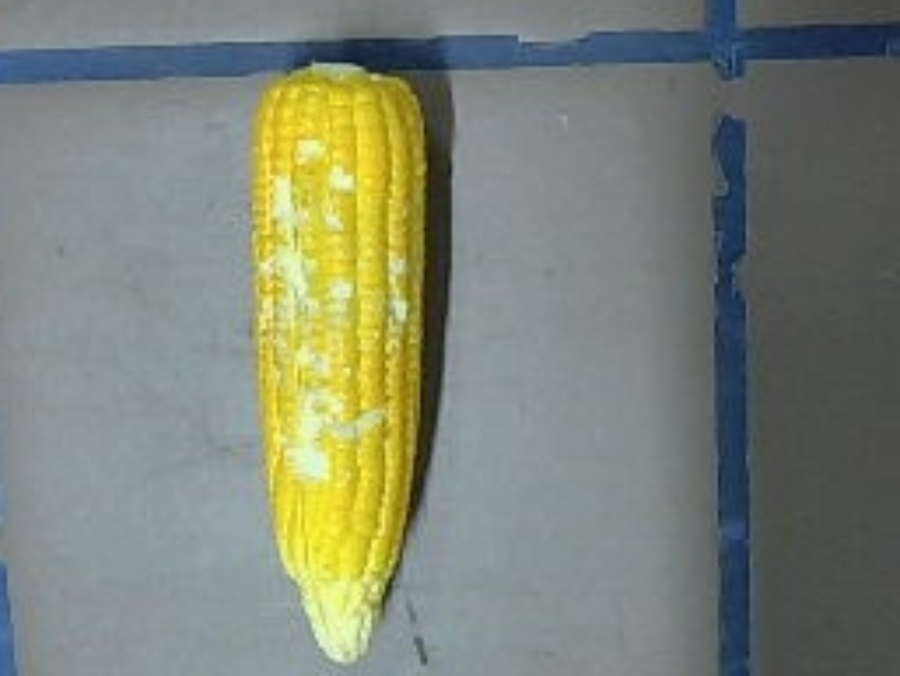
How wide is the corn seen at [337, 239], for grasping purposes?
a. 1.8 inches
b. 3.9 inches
a
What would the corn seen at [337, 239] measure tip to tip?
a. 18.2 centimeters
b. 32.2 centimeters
a
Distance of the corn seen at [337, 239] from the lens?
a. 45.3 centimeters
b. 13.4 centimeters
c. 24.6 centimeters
a
